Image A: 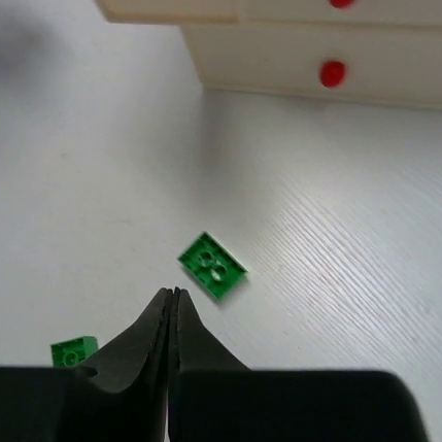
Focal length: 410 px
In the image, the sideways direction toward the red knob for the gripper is right.
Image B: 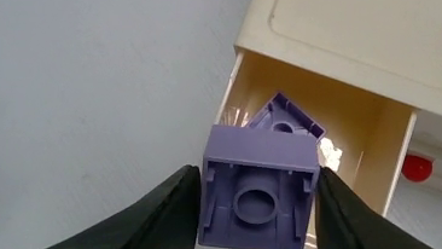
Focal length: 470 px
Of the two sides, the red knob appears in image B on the right.
